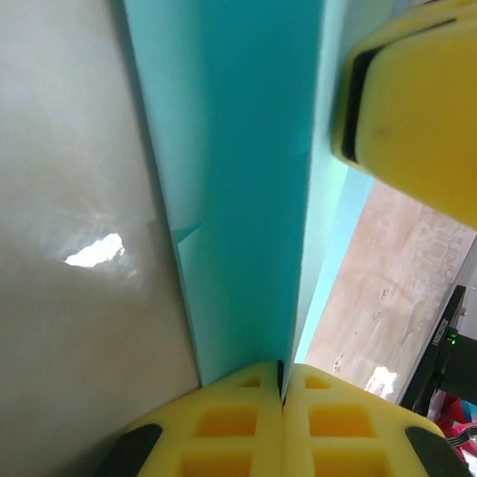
jaws-to-paper at pixel (237, 178) translation (cm; count right and up and forward as positive): [-0.7, +5.4, -1.2]
